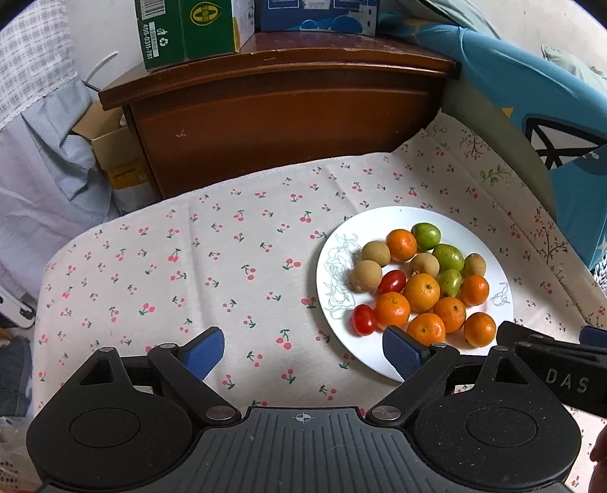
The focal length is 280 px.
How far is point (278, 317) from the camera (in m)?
0.248
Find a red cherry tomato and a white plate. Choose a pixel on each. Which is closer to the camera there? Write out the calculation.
Red cherry tomato: pixel (363, 315), depth ≈ 21.8 cm
White plate: pixel (338, 300), depth ≈ 24.4 cm
Depths: 21.8 < 24.4
Answer: red cherry tomato
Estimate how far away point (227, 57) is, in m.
0.252
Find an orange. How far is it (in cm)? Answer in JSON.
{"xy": [479, 327], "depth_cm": 20.1}
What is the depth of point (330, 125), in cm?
37.1
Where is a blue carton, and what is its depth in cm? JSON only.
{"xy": [348, 19], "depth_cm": 38.7}
